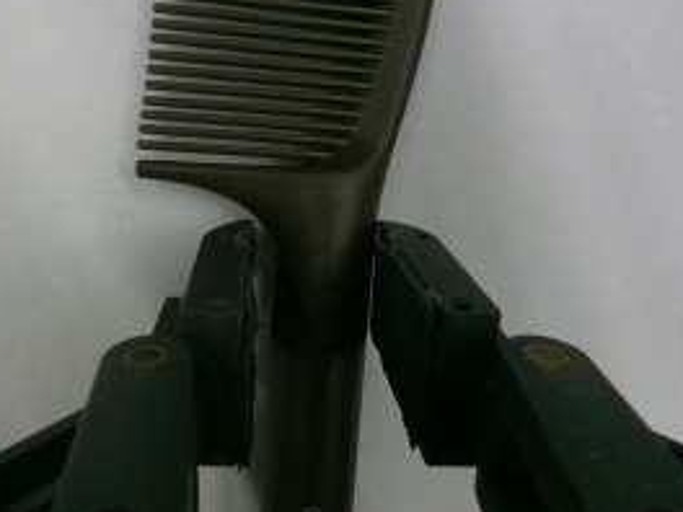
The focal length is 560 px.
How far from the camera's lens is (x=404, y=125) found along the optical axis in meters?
0.12

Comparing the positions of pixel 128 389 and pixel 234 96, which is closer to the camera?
pixel 128 389

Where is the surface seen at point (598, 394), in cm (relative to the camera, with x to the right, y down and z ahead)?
(2.8, 1.5, 6.6)

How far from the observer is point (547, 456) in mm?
57

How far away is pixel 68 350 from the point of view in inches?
4.11

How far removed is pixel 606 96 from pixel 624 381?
0.07 meters

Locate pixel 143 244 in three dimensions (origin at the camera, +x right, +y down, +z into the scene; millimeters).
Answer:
(-38, -2, 105)

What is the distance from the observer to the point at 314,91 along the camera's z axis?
0.09 metres

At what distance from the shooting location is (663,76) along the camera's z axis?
0.438 ft

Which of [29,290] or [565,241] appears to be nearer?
[29,290]

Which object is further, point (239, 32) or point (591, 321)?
point (591, 321)

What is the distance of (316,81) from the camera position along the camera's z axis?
0.284ft

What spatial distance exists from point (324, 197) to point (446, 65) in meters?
0.05

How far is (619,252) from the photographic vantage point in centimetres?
14.0

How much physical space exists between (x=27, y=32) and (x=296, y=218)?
58mm

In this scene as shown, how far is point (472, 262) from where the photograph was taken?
0.420ft

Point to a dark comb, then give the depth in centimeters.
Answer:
(303, 42), 8.6 centimeters
